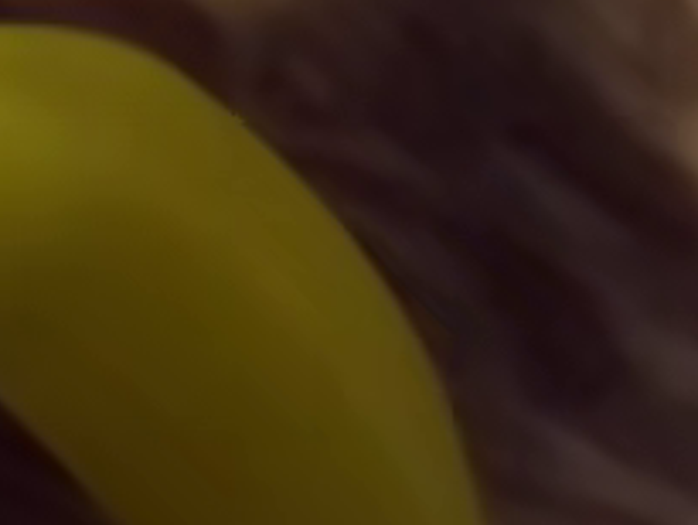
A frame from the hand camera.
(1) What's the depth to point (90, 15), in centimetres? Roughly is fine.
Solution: 12 cm
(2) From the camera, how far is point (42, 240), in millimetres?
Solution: 107 mm
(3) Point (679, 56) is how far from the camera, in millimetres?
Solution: 133 mm
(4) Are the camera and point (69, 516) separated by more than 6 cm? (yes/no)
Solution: yes
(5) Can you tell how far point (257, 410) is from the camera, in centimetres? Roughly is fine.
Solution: 11 cm
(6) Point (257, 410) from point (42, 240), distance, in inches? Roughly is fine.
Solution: 1 in
